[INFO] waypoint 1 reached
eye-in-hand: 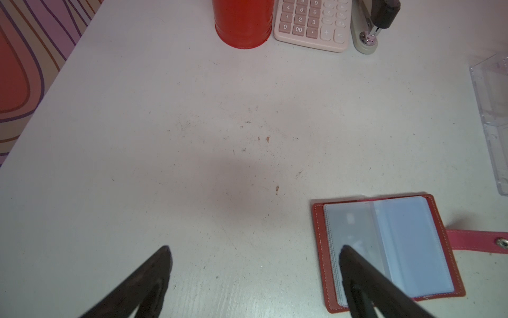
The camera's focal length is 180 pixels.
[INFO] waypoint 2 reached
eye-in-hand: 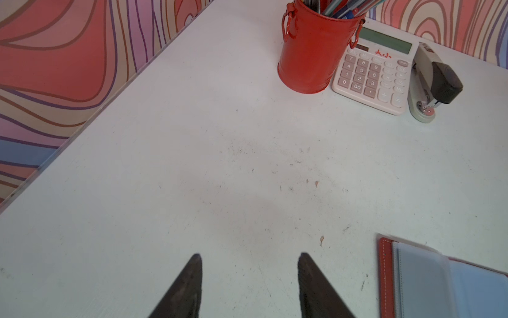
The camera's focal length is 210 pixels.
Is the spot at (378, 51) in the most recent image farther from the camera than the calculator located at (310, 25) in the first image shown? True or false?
true
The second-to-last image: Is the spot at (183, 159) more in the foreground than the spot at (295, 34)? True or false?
true
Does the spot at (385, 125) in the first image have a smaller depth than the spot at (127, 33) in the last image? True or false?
true
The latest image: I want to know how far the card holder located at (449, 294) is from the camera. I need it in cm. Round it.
23 cm
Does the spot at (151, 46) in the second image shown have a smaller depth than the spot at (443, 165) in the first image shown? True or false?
false
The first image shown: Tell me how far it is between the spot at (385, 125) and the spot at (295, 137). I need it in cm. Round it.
13 cm
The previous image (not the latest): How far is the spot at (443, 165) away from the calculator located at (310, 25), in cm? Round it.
27 cm
